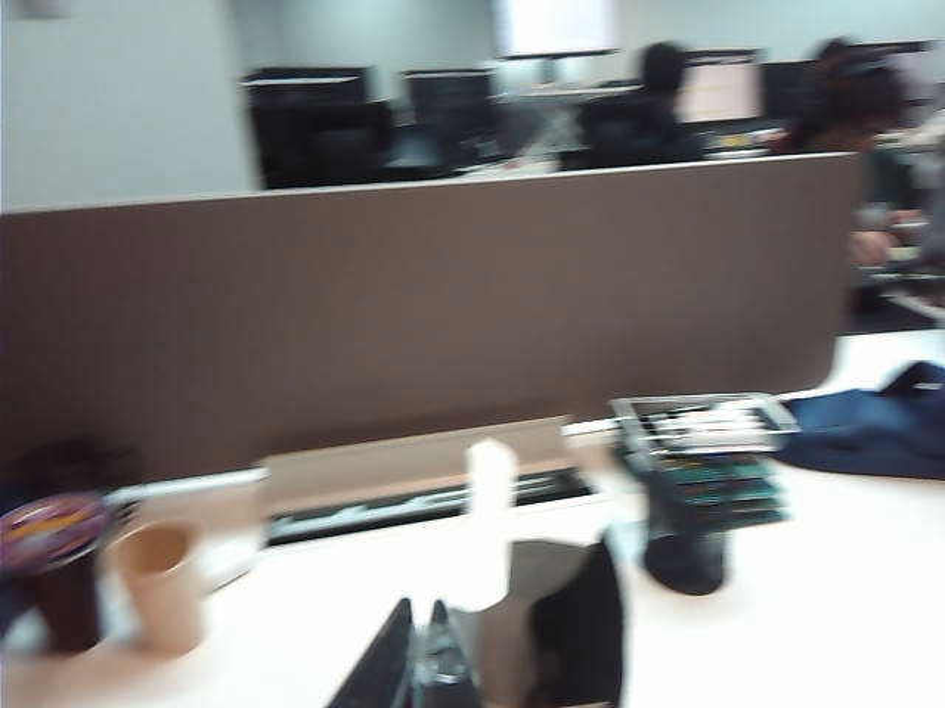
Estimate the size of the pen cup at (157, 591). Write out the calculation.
Physical size ≈ 10.4 cm
Edge pixels: (152, 524), (163, 651)
Size in pixels = √((163 - 152)² + (651 - 524)²) = 127 px
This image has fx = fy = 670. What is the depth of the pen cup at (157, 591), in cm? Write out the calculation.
Depth = focal length × physical size / size in pixels = 670 × 10.4 / 127 = 54.9 cm
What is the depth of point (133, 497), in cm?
79.0
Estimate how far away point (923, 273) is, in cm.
136.9
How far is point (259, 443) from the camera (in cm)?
79.0
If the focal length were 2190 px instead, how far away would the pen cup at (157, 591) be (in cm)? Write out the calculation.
Depth = focal length × physical size / size in pixels = 2190 × 10.4 / 127 = 179.3 cm
